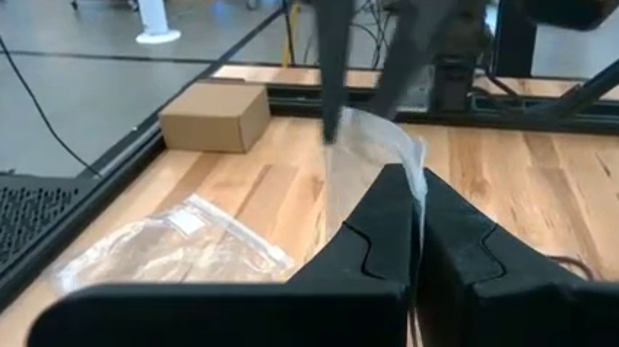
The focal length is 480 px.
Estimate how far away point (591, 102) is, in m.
0.62
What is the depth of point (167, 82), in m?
2.81
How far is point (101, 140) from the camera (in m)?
2.20
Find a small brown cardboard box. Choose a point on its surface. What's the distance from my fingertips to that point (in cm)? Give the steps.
Where the fingertips would meet: at (408, 190), depth ~ 11.0 cm
Small brown cardboard box: at (216, 117), depth ~ 58.1 cm
Forward = object depth - fingertip depth = 58.1 - 11.0 = 47.1 cm
Right of the fingertips ~ -19.2 cm
Down from the fingertips ~ -0.8 cm
Distance = sqrt(forward**2 + right**2 + down**2) = sqrt(47.1**2 + (-19.2)**2 + (-0.8)**2) = 50.9 cm
